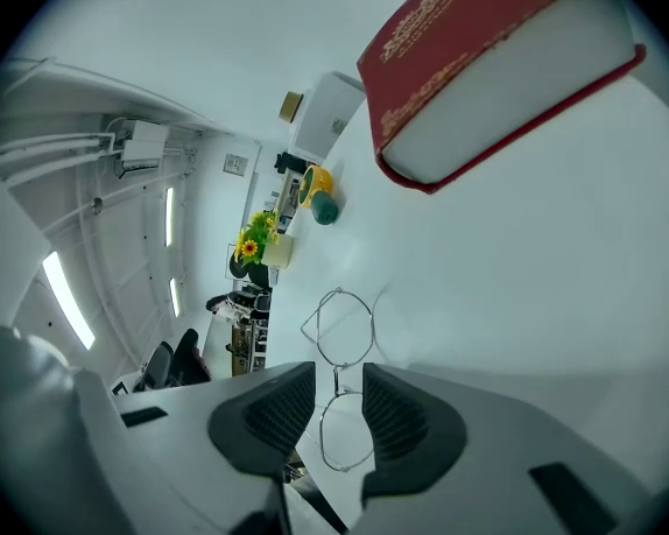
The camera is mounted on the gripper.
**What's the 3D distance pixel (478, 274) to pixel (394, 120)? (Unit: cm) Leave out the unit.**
8.6

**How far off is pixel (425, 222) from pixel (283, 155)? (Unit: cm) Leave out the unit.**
508.2

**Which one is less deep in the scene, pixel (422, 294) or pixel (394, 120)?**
pixel (394, 120)

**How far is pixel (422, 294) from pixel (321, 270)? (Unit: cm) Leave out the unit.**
17.8

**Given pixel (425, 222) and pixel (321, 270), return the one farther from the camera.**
pixel (321, 270)

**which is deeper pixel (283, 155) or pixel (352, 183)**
pixel (283, 155)

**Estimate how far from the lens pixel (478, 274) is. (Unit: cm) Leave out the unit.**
7.1

